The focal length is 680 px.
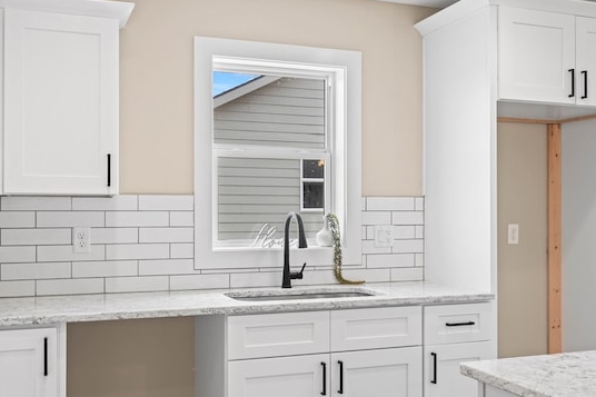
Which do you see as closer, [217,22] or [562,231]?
[217,22]

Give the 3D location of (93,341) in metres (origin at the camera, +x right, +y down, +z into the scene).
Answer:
(-0.97, 0.68, 3.22)

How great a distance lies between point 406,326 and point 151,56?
5.89ft

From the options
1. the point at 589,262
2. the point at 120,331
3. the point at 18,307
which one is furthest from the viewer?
the point at 589,262

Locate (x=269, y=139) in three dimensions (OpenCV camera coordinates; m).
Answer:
(-0.15, -0.32, 3.67)

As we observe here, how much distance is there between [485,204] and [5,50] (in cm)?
230

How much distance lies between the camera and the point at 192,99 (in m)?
3.42

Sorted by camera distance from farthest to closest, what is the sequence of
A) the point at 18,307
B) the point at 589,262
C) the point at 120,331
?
the point at 589,262
the point at 120,331
the point at 18,307

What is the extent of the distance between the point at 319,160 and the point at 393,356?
1206mm

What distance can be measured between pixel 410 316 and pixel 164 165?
4.61 feet

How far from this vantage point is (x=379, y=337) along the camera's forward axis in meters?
3.06

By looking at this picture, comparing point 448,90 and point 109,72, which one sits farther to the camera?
point 448,90

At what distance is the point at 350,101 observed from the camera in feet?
12.2

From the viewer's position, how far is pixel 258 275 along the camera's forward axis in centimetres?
352

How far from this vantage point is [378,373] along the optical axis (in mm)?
3066

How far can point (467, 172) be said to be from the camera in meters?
3.51

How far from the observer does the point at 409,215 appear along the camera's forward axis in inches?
152

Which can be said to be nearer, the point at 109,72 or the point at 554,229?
the point at 109,72

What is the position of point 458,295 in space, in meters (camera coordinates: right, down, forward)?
(0.76, 0.46, 3.22)

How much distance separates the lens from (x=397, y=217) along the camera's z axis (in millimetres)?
3829

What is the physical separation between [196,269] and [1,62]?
131cm

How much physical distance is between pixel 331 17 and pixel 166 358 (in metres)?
2.01

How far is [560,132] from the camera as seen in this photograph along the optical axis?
4164mm
